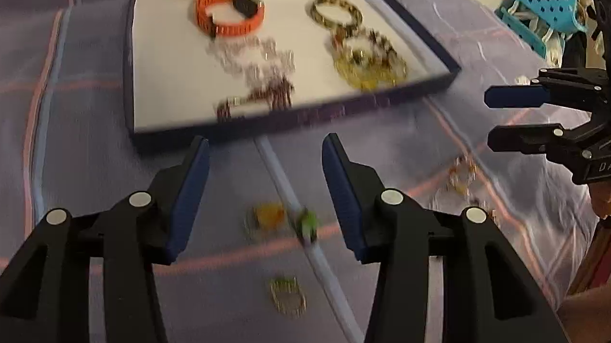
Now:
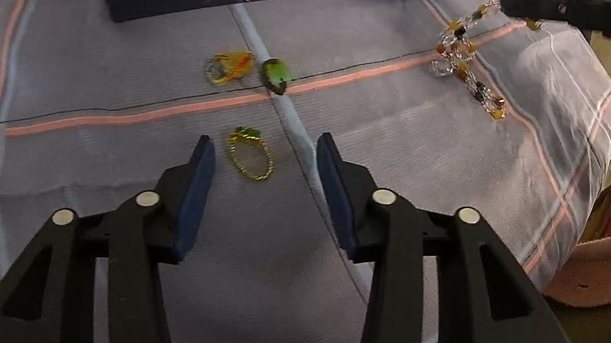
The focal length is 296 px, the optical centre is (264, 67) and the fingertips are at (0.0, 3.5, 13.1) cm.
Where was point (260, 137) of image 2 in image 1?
[296, 283]
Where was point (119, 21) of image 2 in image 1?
[144, 155]
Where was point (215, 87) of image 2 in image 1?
[251, 237]
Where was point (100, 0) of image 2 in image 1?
[120, 129]
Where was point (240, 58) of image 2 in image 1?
[274, 212]
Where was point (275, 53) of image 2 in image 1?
[304, 201]
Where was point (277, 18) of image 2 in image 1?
[303, 158]
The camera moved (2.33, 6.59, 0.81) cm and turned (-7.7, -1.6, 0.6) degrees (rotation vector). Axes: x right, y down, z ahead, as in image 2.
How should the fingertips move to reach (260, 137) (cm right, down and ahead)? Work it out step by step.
Same point in image 1: (296, 283)
Lens distortion: too large to triangulate
Depth ≈ 13.6 cm
Right of the camera = (x − centre x) × depth / focal length = (260 − 264) × 13.6 / 296 = -0.2 cm
Down from the camera = (y − centre y) × depth / focal length = (137 − 67) × 13.6 / 296 = 3.2 cm
From the fingertips = (right, down, depth) − fingertips = (-0.2, 3.2, 13.6) − (0.0, 3.5, 13.1) = (-0.2, -0.3, 0.5) cm
Between the fingers? maybe
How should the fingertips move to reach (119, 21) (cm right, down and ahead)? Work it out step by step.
Same point in image 1: (144, 155)
Lens distortion: too large to triangulate
Depth ≈ 17.6 cm
Right of the camera ≈ -9.5 cm
Down from the camera ≈ -3.1 cm
From the fingertips = (right, down, depth) − fingertips = (-9.5, -3.1, 17.6) − (0.0, 3.5, 13.1) = (-9.5, -6.6, 4.5) cm
Between the fingers? no
